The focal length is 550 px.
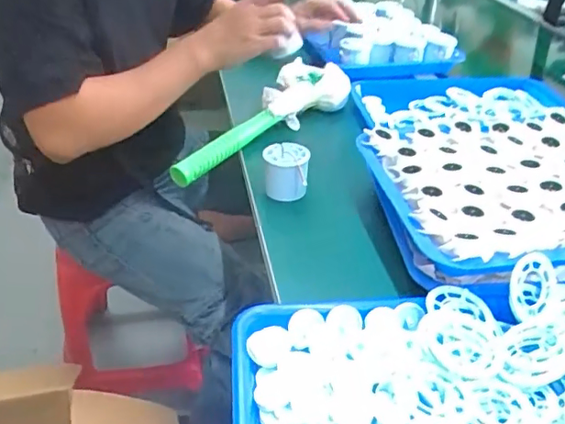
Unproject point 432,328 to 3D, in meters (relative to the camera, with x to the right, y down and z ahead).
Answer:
(0.121, 0.094, 0.447)

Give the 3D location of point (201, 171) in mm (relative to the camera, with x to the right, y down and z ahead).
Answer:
(-109, -55, 743)

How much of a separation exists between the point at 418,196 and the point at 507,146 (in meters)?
0.16

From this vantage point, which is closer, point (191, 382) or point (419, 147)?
point (419, 147)

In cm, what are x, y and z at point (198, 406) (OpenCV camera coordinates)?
(-18.8, 43.5, 123.7)

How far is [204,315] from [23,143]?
414 millimetres

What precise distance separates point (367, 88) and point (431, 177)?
41.4cm

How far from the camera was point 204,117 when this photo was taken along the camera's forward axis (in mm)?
1187

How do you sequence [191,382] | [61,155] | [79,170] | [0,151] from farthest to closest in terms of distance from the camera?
[0,151]
[191,382]
[79,170]
[61,155]

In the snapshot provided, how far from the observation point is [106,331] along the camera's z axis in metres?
1.51

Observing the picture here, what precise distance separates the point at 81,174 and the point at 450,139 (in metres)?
0.62

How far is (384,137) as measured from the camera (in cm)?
63.5

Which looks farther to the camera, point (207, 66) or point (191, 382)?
point (191, 382)

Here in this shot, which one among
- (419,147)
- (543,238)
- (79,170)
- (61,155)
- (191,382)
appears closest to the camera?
(543,238)

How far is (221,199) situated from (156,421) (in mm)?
489

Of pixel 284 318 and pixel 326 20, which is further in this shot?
pixel 326 20

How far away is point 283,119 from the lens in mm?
833

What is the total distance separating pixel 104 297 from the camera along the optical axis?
1.45 m

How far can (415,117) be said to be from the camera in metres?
0.87

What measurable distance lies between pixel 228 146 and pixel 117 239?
0.30 metres

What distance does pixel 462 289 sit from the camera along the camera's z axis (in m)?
0.49

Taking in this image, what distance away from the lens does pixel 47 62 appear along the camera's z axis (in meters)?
0.79

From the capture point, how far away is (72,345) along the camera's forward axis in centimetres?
149.4
